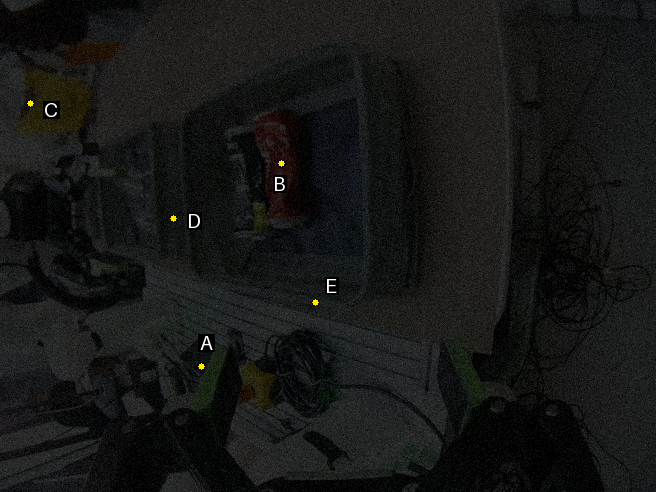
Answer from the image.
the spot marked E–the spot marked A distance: 20.8 inches
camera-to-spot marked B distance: 15.3 inches
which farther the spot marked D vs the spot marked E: The spot marked D
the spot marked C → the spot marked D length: 92.9 inches
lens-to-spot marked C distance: 69.2 inches
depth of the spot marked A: 29.0 inches
